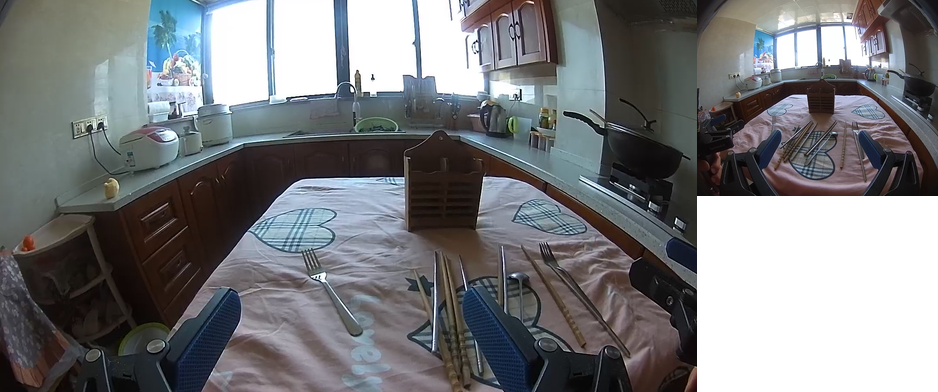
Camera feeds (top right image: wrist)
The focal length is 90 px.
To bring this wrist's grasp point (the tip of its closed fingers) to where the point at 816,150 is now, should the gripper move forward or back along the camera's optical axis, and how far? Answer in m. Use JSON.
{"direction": "forward", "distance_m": 0.143}

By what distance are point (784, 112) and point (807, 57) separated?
2.159 metres

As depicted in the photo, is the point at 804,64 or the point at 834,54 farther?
the point at 804,64

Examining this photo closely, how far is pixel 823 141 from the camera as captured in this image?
315 millimetres

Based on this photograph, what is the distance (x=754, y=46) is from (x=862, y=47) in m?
2.540

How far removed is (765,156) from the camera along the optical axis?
6.7cm

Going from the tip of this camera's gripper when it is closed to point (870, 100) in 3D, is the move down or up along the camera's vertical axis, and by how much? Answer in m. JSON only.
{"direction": "up", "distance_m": 0.059}

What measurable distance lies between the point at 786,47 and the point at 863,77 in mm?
2278

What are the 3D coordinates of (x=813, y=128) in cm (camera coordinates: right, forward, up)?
(-2.5, 38.2, -10.6)

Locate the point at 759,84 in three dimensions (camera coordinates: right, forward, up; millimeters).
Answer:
(-1010, 1315, 332)

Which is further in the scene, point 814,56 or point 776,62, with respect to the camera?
point 776,62

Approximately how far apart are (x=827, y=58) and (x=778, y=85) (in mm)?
1382

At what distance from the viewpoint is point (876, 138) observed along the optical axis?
0.272 m

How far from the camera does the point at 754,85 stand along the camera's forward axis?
4.015ft

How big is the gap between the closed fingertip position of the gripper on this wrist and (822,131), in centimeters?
24.9

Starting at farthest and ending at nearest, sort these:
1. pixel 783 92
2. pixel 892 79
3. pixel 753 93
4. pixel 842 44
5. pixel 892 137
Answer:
pixel 842 44, pixel 783 92, pixel 753 93, pixel 892 79, pixel 892 137

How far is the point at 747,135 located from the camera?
312 mm

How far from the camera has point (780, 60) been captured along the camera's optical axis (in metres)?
2.404

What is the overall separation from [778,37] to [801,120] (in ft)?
9.700

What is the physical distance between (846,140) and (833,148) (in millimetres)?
57

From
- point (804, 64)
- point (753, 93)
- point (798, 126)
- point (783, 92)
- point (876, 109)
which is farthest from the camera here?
point (804, 64)

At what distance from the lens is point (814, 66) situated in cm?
227.2

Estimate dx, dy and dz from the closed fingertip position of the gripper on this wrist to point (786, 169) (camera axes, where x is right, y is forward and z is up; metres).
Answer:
(-0.089, 0.065, -0.144)

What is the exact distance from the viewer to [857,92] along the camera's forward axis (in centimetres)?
148.9

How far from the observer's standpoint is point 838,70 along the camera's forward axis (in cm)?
205.2

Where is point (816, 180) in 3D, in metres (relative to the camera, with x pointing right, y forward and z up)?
(-0.007, 0.168, -0.189)
